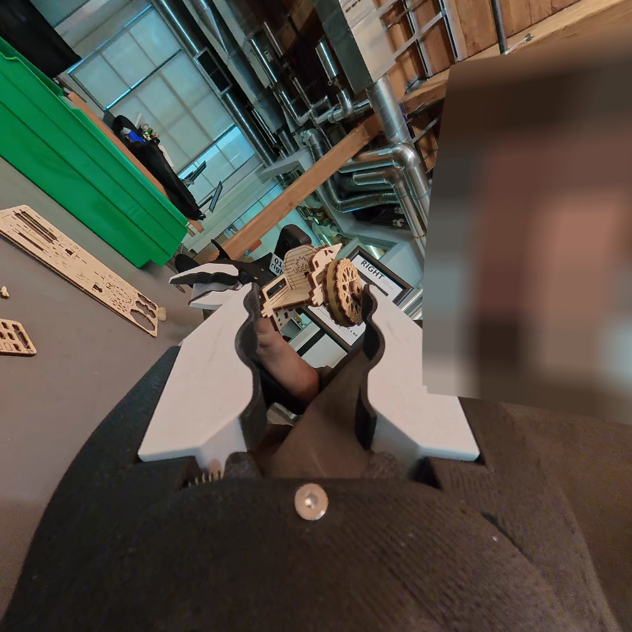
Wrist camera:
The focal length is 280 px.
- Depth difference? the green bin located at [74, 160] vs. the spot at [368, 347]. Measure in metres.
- Just about 0.254 metres.
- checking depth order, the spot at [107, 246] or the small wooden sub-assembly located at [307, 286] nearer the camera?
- The small wooden sub-assembly located at [307, 286], it seems.
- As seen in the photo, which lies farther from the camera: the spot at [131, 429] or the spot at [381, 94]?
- The spot at [381, 94] is further.
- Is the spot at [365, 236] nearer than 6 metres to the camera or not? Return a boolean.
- true
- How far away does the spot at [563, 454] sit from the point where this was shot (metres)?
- I'd estimate 0.220 metres.
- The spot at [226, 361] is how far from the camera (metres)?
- 0.086 metres, roughly.
